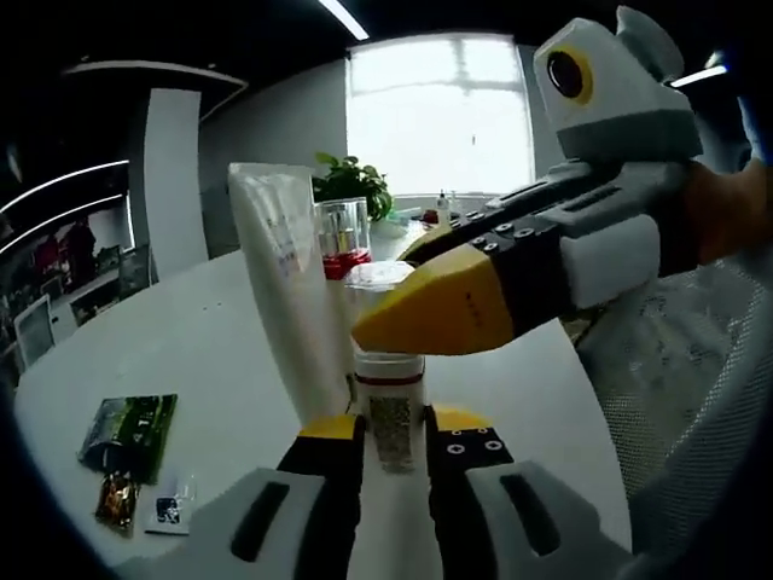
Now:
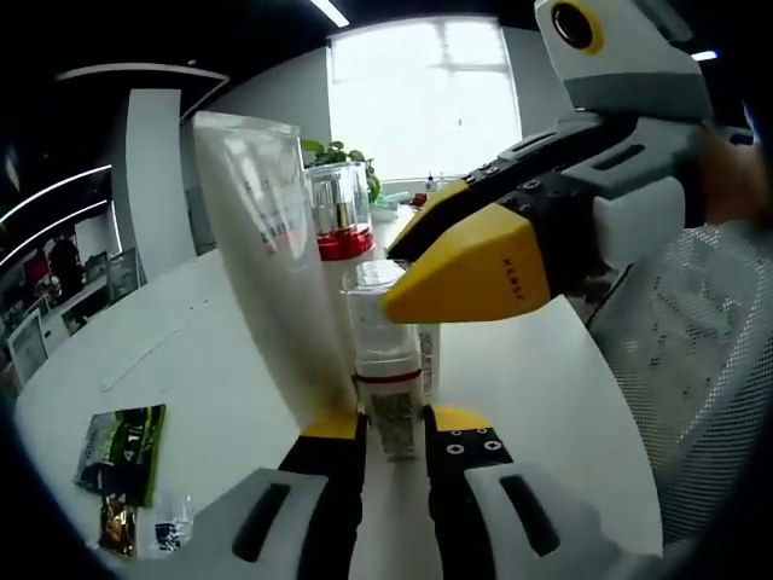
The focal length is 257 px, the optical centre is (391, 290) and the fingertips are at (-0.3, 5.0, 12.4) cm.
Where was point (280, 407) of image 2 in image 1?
[287, 404]
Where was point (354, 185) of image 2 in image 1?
[356, 216]
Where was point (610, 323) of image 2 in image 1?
[598, 341]
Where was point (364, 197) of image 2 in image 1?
[365, 225]
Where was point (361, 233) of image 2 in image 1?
[362, 257]
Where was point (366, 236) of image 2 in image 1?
[366, 259]
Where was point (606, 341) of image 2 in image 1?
[594, 358]
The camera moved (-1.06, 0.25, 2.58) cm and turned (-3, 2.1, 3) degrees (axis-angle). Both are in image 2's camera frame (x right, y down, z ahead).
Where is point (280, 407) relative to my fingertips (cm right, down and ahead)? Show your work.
Match in image 1: (287, 404)
Lens distortion: large, but it has little effect on this depth
With the camera's turn undone = (287, 404) rotated by (3, -2.1, -3) degrees = (284, 395)
Shift in y = 395 − 407 = -12 px
Pixels from centre = 395 − 290 = 105 px
Depth = (focal length × move down − pixels from centre × move ahead) ÷ shift = (257 × 0.25 − 105 × 2.58) ÷ (-12) = (64.25 − 270.9) ÷ (-12) = -206.65 ÷ (-12) = 17.2 cm
Right of the camera ≈ -8.7 cm
Down from the camera ≈ 9.2 cm
Offset = (right, down, depth) − fingertips = (-8.7, 9.2, 17.2) − (-0.3, 5.0, 12.4) = (-8.4, 4.2, 4.8) cm
Would the fingertips close on that exact spot? no
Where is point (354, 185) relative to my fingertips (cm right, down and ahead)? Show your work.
Match in image 1: (356, 216)
Lens distortion: too large to triangulate
Depth by eye ≈ 13.2 cm
Right of the camera ≈ -2.1 cm
Down from the camera ≈ -5.8 cm
Offset = (right, down, depth) − fingertips = (-2.1, -5.8, 13.2) − (-0.3, 5.0, 12.4) = (-1.8, -10.8, 0.8) cm
Would the fingertips close on that exact spot? no
